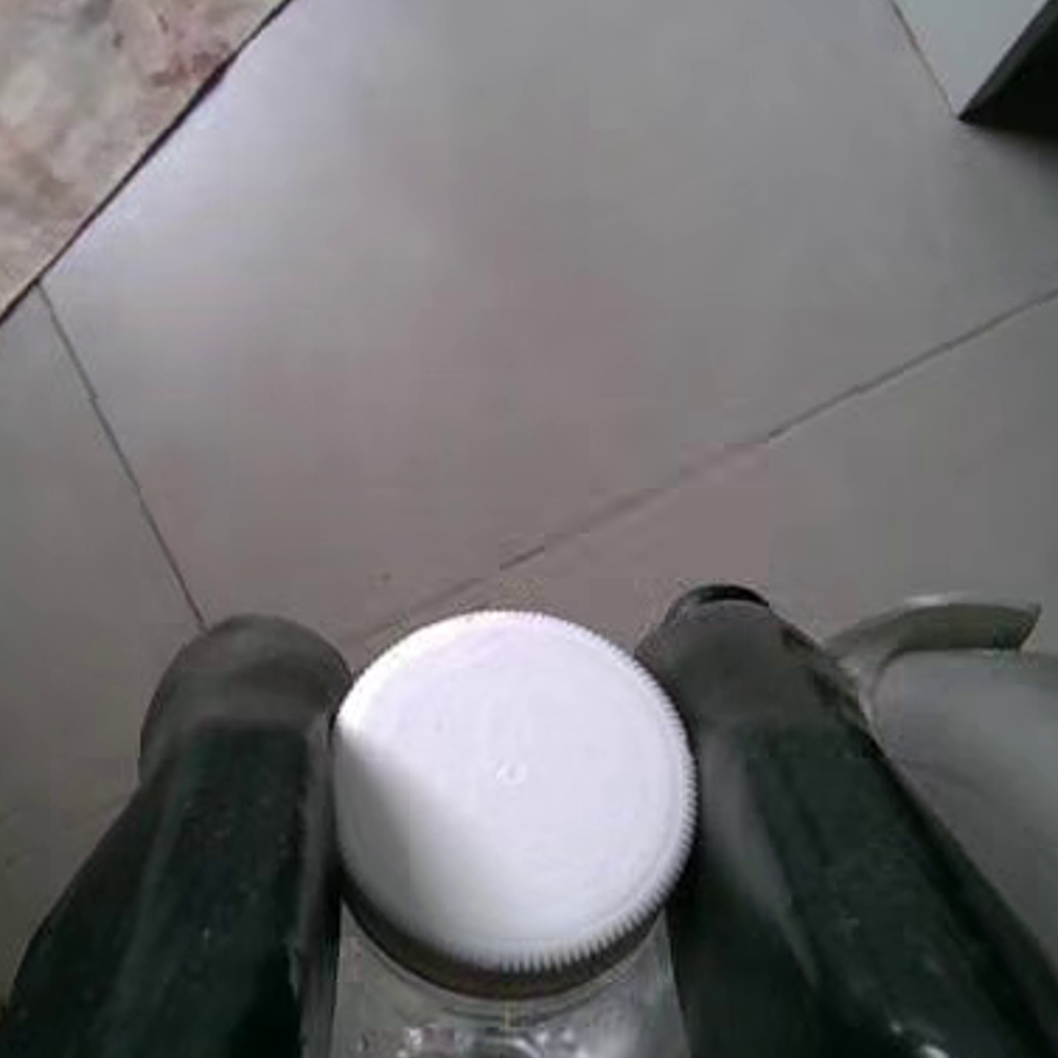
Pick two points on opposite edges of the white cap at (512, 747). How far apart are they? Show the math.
Real size ≈ 2.7 cm
Endpoints: (505, 612), (524, 976)
Size in pixels = √((524 - 505)² + (976 - 612)²) = 364 px
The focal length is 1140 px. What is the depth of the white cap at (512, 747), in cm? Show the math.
Depth = focal length · real size / size in pixels = 1140 · 2.7 / 364 = 8.5 cm
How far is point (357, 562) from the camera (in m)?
0.662
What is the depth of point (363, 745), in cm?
8.1
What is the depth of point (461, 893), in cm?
7.5
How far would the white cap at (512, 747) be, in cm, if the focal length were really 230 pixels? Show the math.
Depth = focal length · real size / size in pixels = 230 · 2.7 / 364 = 1.7 cm
